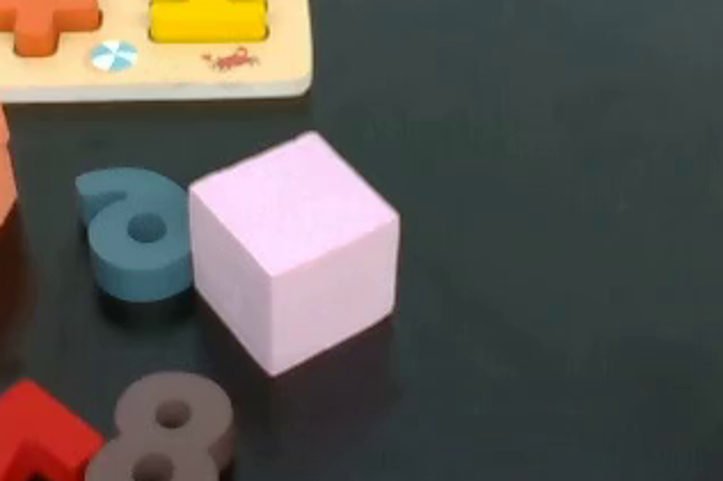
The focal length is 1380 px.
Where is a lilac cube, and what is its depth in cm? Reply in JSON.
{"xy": [296, 241], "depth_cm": 33.2}
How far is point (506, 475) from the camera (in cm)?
32.8
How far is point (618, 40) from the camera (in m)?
0.465
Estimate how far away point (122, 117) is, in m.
0.416
